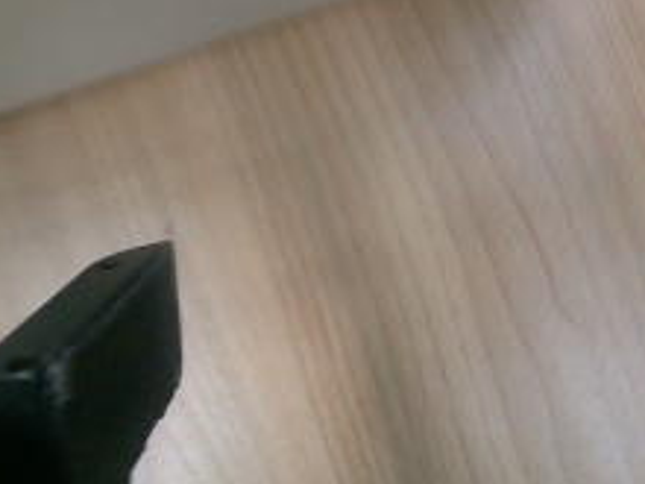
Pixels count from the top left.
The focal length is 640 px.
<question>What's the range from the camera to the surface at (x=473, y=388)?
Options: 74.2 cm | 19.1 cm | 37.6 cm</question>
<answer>19.1 cm</answer>
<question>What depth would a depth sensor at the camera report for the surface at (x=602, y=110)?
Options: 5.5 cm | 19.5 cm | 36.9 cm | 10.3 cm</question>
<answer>19.5 cm</answer>
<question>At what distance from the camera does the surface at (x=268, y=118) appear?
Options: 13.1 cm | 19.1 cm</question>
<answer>19.1 cm</answer>
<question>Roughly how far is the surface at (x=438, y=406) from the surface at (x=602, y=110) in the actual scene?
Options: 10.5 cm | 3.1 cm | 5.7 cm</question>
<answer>10.5 cm</answer>
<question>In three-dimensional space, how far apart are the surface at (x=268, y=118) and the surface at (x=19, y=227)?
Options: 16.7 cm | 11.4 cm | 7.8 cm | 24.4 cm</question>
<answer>7.8 cm</answer>
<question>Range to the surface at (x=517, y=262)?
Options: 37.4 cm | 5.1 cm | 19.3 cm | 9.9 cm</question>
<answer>19.3 cm</answer>
